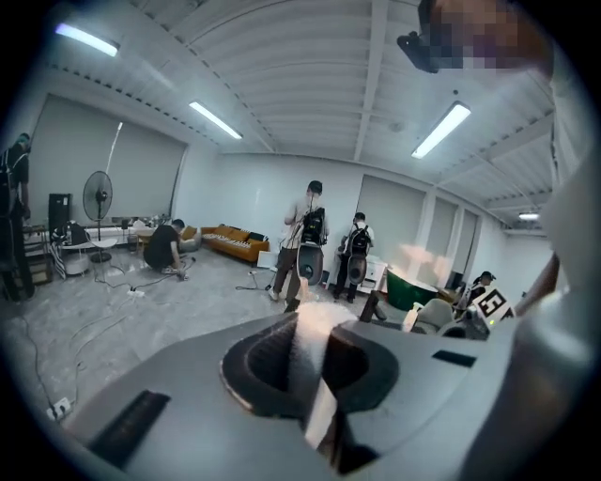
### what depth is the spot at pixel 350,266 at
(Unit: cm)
219.5 cm.

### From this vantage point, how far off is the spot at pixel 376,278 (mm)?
2558 mm.

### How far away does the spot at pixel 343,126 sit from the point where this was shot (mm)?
1969 mm.

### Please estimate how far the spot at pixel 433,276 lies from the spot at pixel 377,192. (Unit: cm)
255.8 cm.

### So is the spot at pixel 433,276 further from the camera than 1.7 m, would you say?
Yep.

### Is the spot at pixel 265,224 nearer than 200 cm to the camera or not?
Nope.

